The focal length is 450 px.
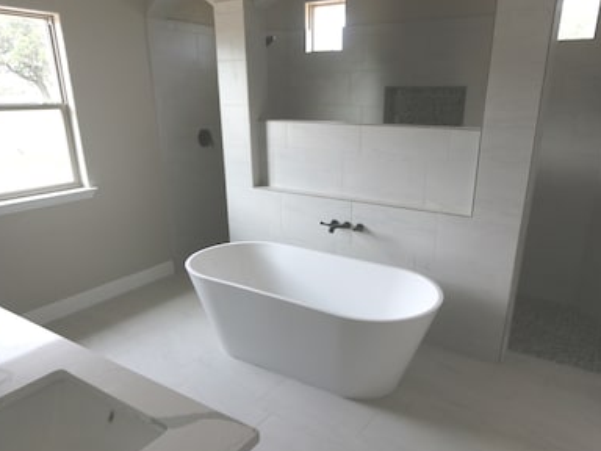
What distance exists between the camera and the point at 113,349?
297 centimetres

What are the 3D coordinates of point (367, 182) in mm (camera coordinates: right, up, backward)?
(453, 279, -3024)

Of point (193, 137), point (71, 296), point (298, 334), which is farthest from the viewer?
point (193, 137)

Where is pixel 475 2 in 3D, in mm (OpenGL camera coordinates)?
(1329, 1673, -3460)

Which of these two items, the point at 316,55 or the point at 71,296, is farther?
the point at 316,55

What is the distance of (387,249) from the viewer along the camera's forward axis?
9.75 feet

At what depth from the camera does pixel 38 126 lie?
10.7 ft

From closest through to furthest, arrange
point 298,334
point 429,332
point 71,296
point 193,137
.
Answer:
1. point 298,334
2. point 429,332
3. point 71,296
4. point 193,137

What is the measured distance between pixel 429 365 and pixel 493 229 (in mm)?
902

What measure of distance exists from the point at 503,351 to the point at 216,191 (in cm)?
298

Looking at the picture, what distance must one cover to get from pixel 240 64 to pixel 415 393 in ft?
8.13

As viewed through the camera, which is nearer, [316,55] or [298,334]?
[298,334]

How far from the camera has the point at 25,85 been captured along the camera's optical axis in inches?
125

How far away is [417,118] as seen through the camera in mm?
3833

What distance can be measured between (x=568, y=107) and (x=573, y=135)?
8.0 inches

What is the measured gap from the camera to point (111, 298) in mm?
3729

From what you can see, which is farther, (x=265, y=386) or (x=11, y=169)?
(x=11, y=169)

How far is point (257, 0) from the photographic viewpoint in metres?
3.19

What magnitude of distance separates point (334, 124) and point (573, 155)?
178cm

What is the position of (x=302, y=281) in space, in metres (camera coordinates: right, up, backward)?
(0.02, -0.39, -3.08)

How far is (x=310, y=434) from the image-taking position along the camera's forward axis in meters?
2.15

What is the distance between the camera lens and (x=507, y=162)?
7.95ft

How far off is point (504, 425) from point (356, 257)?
1.40 meters
